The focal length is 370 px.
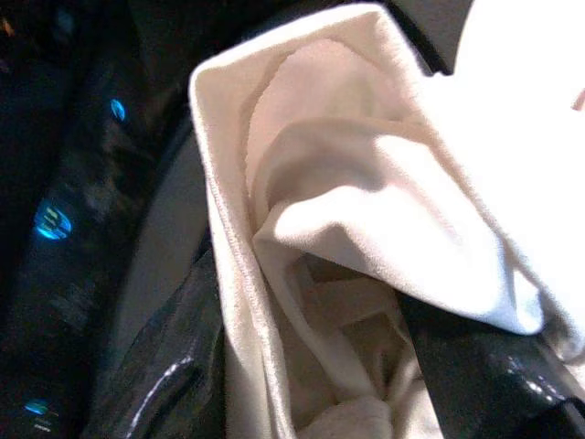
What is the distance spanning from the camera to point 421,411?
8.4cm

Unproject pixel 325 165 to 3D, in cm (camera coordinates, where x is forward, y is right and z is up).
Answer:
(7.2, 0.6, 1.1)

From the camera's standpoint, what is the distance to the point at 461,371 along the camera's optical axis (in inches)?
2.43

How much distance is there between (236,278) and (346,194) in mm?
25

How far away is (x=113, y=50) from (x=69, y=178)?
0.386 ft

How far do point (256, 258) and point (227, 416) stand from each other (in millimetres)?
28

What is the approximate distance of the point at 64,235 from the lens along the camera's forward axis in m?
0.330

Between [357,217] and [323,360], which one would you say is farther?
[323,360]

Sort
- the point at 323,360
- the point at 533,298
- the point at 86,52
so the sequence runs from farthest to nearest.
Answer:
the point at 86,52, the point at 323,360, the point at 533,298

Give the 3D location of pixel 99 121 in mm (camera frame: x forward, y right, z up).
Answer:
(321, -176, 91)

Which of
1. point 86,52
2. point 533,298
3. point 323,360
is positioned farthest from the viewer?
point 86,52

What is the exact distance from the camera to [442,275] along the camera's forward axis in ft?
0.192

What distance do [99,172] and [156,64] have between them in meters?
0.112

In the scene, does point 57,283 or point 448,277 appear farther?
point 57,283

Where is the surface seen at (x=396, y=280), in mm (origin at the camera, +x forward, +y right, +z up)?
(62, 17, -10)

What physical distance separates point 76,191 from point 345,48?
33.8 cm

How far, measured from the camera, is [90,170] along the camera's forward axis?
33.1 centimetres

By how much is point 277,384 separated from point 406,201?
0.039m

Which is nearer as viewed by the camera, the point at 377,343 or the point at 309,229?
the point at 309,229

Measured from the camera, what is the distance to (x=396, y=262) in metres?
0.061

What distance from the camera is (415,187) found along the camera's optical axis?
6.1cm

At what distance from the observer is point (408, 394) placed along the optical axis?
0.089 m

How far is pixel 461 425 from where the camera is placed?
62mm
